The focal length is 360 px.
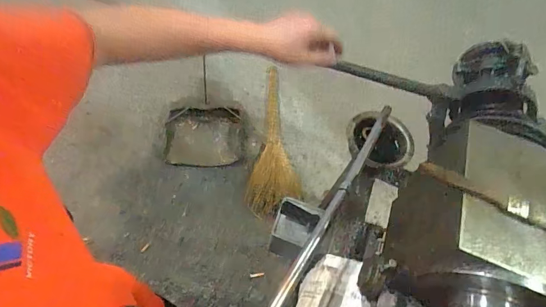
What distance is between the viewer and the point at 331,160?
159.0cm

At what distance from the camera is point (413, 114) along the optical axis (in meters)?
1.533

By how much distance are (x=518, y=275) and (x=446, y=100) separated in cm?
30.0

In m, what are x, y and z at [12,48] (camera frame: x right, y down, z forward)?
(-0.198, -0.080, 0.273)

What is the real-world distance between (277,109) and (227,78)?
1.114ft

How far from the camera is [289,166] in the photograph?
1503mm

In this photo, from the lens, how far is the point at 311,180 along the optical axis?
1589mm

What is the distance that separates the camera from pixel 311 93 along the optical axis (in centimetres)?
173.6

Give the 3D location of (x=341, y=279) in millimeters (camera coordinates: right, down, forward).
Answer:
(115, 210, 599)

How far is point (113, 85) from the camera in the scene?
58.08 inches

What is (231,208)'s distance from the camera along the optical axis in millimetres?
1431

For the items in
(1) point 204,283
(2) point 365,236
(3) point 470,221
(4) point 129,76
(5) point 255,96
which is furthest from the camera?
(5) point 255,96

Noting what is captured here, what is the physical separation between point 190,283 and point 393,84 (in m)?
1.031

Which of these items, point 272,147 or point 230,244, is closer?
point 230,244

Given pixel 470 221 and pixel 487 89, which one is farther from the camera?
pixel 487 89

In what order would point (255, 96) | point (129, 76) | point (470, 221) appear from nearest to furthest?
point (470, 221)
point (129, 76)
point (255, 96)

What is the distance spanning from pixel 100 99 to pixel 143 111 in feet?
0.555

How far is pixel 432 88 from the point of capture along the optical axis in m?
0.568

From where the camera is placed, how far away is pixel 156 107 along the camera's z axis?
1.535 metres

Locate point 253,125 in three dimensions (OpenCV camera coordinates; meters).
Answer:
(-0.087, -0.124, 1.604)

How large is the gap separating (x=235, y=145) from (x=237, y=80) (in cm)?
39.2

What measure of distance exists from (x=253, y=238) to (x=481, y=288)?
1.049 meters
